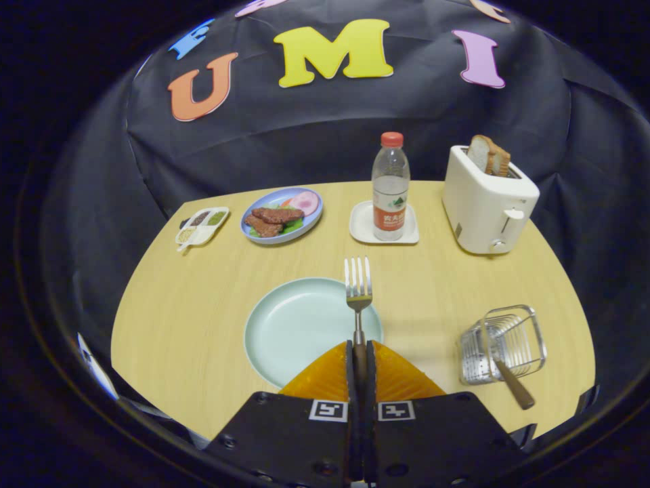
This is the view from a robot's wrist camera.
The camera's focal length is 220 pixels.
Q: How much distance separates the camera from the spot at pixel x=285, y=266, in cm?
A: About 42.2 centimetres.
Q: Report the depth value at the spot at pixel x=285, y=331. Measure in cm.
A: About 30.9 centimetres.
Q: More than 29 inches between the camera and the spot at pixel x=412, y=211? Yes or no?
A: No.
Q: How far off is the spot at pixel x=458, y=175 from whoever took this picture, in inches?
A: About 13.4 inches.
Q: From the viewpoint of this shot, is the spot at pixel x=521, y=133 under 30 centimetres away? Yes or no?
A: No.
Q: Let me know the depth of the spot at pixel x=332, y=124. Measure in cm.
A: About 59.2 centimetres.
